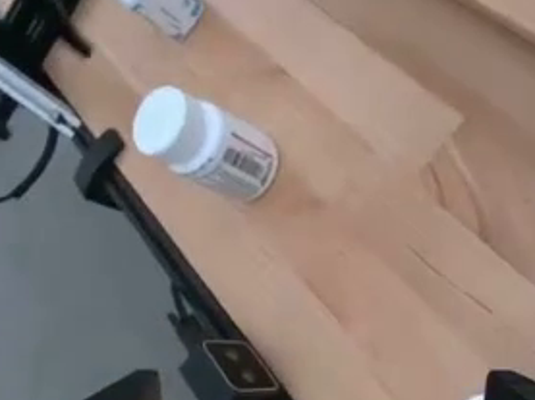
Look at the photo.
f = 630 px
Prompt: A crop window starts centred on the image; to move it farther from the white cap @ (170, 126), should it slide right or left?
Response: right

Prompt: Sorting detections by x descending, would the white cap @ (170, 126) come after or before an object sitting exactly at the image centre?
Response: after

